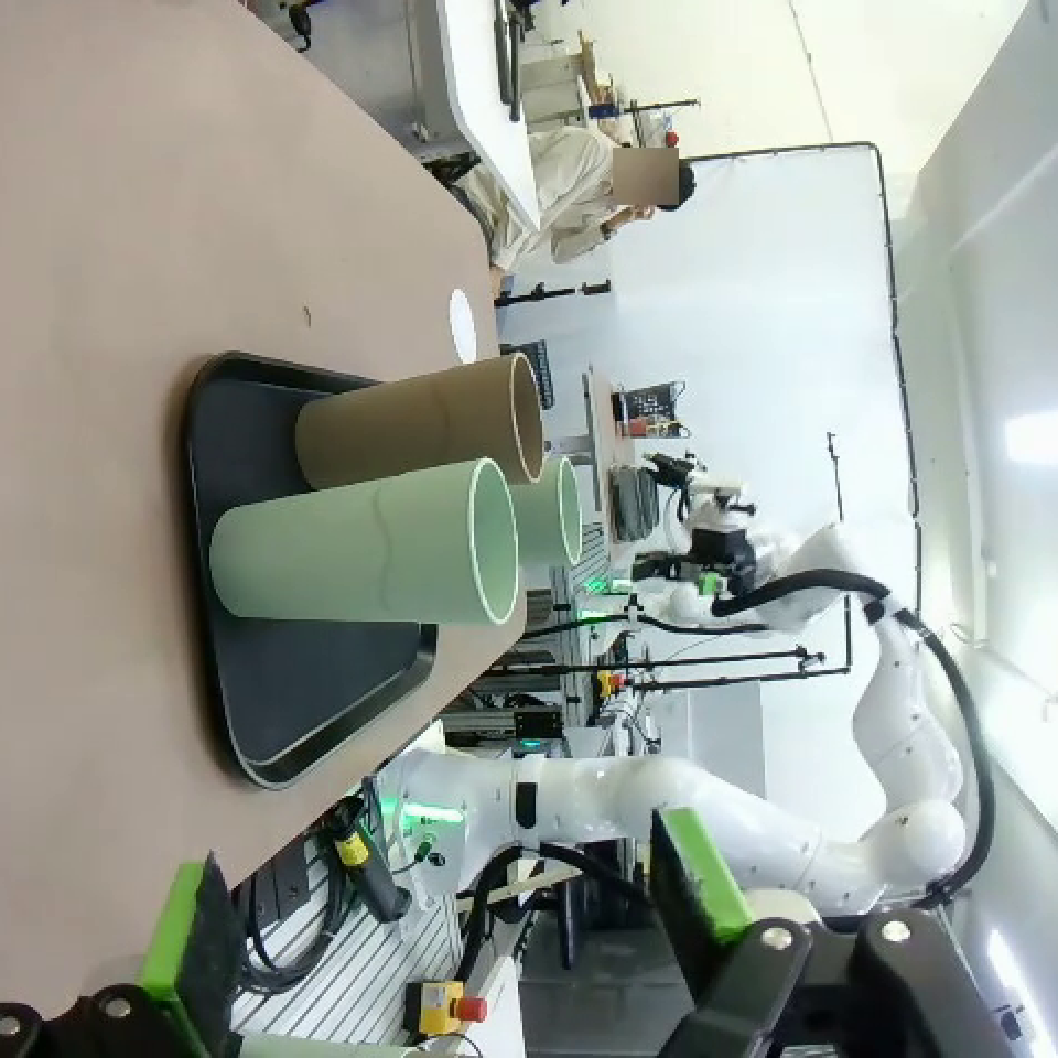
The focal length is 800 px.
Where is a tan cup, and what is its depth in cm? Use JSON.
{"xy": [466, 413], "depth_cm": 48.6}
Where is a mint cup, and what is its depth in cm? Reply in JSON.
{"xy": [417, 545], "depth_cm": 38.4}
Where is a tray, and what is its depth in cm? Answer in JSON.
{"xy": [296, 684], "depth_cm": 50.9}
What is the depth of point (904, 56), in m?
3.748
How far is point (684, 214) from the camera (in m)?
3.232
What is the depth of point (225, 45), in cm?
46.7
